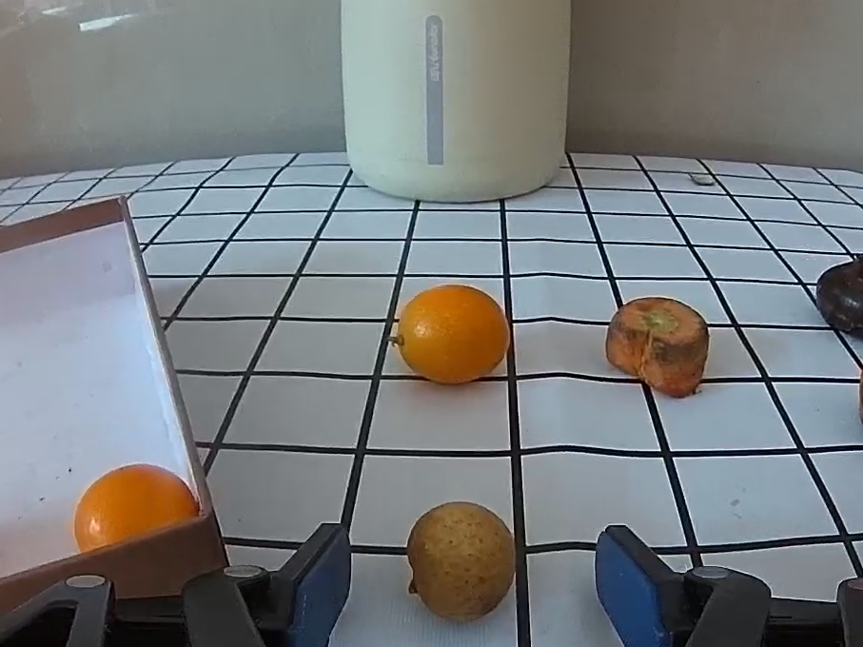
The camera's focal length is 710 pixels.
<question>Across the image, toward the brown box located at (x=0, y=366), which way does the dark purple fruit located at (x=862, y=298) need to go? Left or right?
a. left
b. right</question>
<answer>a. left</answer>
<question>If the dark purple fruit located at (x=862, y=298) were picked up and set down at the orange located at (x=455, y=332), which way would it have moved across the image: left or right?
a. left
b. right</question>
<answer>a. left</answer>
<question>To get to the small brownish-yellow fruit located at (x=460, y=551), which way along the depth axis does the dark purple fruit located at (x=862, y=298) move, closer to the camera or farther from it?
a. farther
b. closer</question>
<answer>b. closer</answer>
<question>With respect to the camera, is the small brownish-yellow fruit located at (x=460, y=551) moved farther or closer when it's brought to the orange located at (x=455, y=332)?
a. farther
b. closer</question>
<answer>a. farther</answer>
